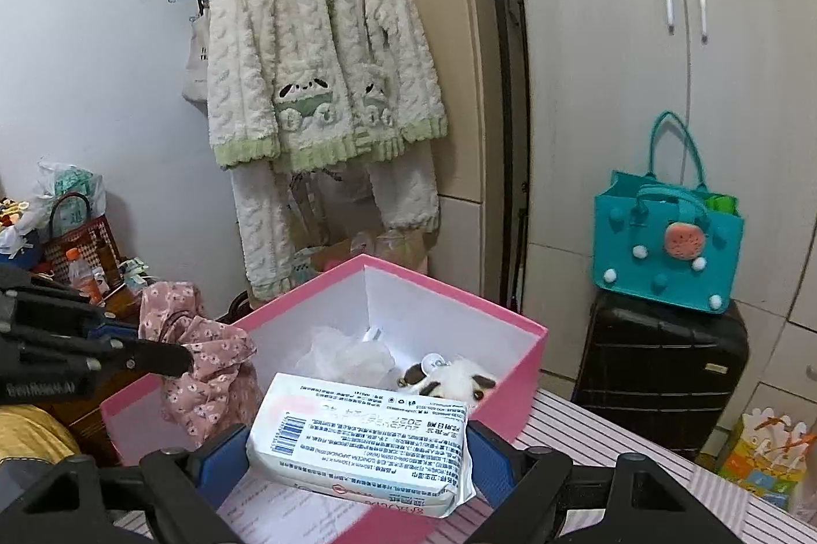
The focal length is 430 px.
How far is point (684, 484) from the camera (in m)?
0.276
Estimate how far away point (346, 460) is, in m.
0.128
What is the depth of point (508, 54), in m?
0.575
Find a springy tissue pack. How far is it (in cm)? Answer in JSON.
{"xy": [361, 448], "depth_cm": 13.0}
